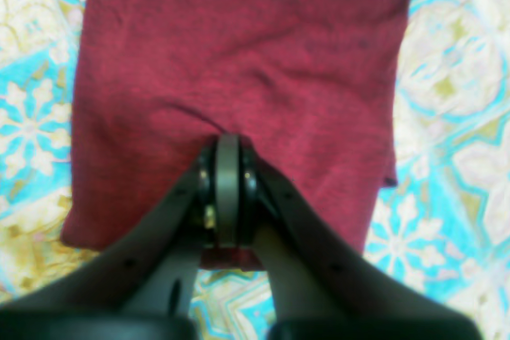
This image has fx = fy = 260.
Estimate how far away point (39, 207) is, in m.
0.17
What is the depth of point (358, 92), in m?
0.17
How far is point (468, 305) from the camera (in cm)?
16.1
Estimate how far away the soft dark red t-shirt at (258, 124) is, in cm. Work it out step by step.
Real size: about 20.6 cm
Endpoints: (72, 123), (392, 125)
Apparent size = sqrt((392 - 72)^2 + (125 - 123)^2) = 320 px
Depth = focal length * real size / apparent size = 260 * 20.6 / 320 = 16.7 cm
